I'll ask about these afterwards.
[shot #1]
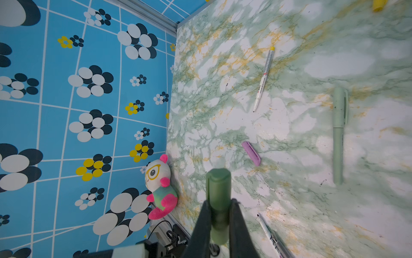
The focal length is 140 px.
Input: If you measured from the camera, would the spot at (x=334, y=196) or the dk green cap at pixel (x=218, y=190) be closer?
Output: the dk green cap at pixel (x=218, y=190)
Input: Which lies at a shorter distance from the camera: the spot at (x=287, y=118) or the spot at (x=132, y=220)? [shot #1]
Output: the spot at (x=287, y=118)
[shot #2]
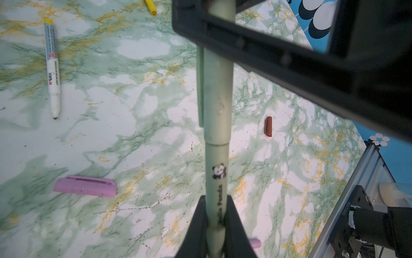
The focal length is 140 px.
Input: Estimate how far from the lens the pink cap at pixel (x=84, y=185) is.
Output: 16.2 centimetres
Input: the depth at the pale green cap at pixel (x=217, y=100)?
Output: 5.8 centimetres
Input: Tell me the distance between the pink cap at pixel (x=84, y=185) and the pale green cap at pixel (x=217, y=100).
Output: 19.6 centimetres
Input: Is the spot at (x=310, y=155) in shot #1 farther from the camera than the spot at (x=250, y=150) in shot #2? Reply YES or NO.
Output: NO
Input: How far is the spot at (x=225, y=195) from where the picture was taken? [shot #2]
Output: 7.0 centimetres
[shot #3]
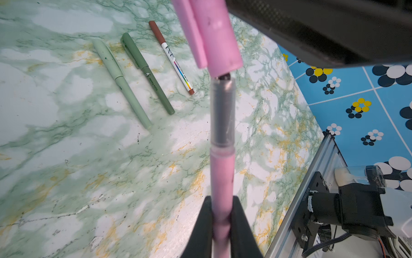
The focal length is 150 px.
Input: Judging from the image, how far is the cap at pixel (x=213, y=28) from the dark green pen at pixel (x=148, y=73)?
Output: 22.2 centimetres
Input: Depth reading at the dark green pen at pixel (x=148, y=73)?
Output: 24.5 centimetres
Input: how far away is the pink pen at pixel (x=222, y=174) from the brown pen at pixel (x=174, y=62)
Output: 25.3 centimetres
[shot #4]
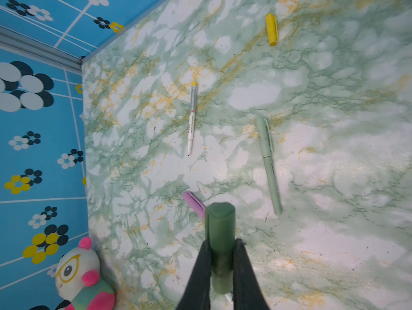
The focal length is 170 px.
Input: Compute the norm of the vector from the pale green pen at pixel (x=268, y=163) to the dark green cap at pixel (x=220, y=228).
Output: 18.4 centimetres
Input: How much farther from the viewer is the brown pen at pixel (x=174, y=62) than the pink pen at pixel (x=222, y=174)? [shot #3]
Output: 20.6 centimetres
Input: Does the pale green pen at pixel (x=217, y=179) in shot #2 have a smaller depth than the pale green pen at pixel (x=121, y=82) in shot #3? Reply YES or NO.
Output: YES
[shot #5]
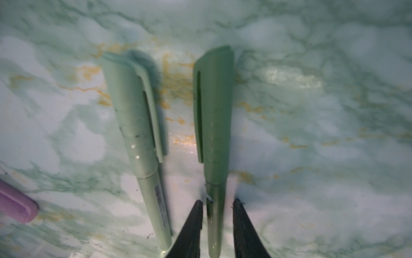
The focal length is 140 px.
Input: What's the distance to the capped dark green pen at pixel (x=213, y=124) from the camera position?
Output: 5.9 centimetres
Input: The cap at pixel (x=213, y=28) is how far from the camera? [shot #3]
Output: 4.9 centimetres
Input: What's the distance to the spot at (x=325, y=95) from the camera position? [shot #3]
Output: 52.4 centimetres
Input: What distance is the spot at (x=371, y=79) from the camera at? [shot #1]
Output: 19.9 centimetres
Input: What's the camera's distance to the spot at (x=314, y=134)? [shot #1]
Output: 24.3 centimetres
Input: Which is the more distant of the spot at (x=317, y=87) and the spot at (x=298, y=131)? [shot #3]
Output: the spot at (x=317, y=87)
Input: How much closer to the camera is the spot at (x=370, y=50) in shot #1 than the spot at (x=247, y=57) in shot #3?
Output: 20.7 centimetres
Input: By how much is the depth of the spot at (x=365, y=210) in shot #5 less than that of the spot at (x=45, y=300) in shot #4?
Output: 45.2 centimetres
